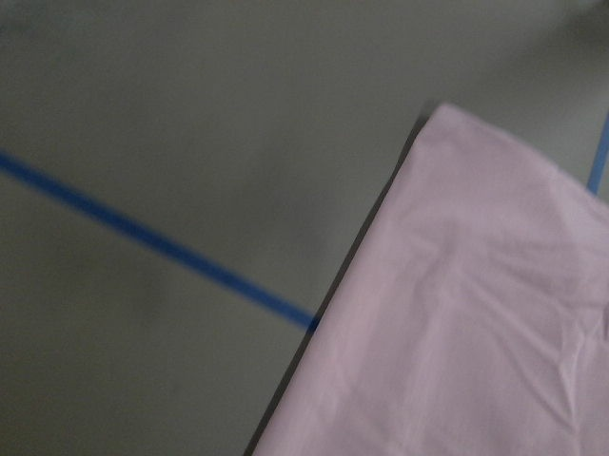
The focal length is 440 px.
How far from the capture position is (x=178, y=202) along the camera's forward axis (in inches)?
9.77

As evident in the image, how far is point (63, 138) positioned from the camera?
24.1 cm

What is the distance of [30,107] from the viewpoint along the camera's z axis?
0.240 m

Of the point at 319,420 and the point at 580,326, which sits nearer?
the point at 319,420

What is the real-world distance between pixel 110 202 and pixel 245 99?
3.91 inches

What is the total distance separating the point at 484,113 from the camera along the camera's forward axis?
30.7 cm

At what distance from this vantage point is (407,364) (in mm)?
258

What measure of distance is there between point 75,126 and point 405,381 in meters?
0.235

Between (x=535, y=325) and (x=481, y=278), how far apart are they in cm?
4.7

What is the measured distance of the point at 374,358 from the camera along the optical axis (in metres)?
0.256

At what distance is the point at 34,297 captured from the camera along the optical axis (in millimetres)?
224

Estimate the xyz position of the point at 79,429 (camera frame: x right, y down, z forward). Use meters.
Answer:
(-0.112, 0.099, 0.219)

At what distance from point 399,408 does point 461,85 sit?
217 millimetres

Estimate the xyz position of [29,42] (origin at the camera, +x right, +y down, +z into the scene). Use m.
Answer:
(-0.154, -0.105, 0.246)

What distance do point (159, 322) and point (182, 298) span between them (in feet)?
0.055

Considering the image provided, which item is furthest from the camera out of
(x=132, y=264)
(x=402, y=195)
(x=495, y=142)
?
(x=495, y=142)

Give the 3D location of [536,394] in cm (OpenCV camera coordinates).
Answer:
(14.3, 10.2, 27.4)

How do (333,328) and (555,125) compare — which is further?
(555,125)

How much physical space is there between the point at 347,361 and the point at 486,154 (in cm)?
16.7

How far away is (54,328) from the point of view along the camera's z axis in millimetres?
224

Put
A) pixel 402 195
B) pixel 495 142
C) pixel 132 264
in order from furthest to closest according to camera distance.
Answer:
1. pixel 495 142
2. pixel 402 195
3. pixel 132 264

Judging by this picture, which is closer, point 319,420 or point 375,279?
point 319,420

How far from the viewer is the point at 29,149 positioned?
236 mm
